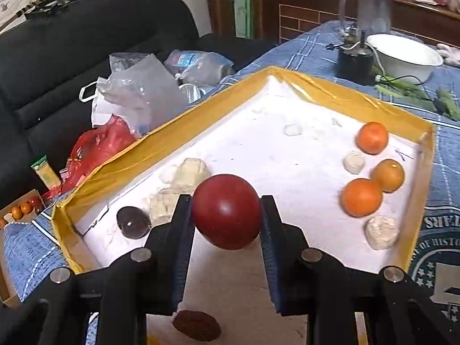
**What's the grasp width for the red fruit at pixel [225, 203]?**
Around 2.7 cm, I'd say.

